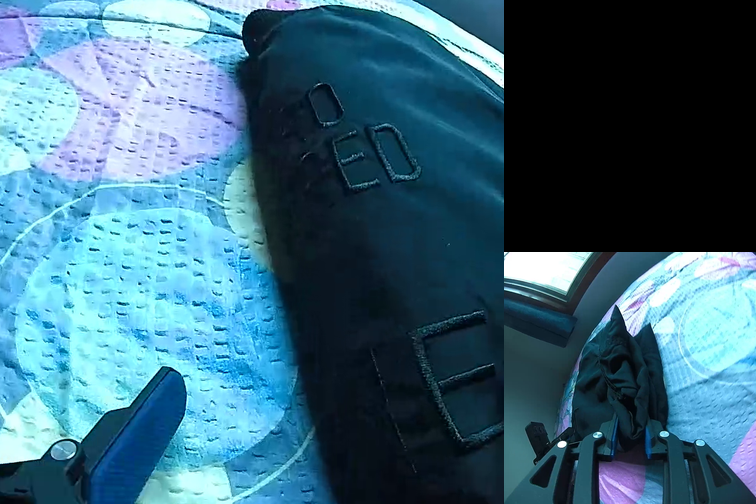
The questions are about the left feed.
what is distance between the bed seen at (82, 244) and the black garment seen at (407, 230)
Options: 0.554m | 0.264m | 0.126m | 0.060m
0.126m
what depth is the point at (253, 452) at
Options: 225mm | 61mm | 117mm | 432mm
117mm
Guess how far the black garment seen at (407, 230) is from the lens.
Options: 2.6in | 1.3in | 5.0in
5.0in
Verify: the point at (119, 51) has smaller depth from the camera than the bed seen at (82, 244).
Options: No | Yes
No
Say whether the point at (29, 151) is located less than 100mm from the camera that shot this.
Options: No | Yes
No
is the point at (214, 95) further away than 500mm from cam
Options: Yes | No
No
